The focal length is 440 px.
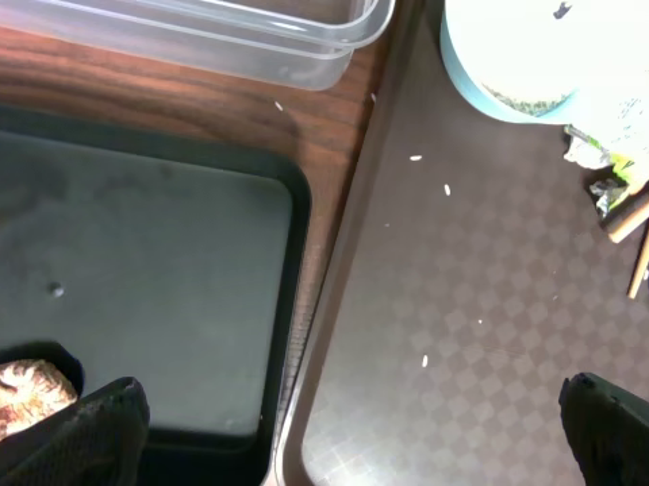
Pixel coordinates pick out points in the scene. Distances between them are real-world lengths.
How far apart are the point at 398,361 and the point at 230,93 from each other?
7.53 inches

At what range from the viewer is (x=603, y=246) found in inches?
10.94

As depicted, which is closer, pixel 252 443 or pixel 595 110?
pixel 595 110

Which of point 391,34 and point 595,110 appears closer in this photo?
point 595,110

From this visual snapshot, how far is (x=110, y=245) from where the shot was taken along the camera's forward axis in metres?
0.261

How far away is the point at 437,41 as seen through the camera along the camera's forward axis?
267mm

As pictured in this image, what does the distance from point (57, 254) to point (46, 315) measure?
3.5 cm

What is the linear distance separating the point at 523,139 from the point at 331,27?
16.1 centimetres

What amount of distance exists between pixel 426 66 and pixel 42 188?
0.235 m

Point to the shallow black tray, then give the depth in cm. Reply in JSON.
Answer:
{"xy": [125, 243], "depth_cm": 26.1}

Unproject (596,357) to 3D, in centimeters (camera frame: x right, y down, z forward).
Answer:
(18.3, 7.7, 28.0)

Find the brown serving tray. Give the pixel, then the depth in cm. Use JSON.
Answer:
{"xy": [488, 311], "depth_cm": 27.5}

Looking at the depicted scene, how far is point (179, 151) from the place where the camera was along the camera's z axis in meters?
0.261

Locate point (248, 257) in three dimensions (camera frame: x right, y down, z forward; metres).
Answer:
(-0.045, 0.008, 0.265)

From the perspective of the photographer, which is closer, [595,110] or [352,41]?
[352,41]

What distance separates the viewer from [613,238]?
27.1 cm

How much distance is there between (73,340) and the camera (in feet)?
0.857

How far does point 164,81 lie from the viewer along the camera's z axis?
261 mm

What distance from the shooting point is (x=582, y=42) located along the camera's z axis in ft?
0.860
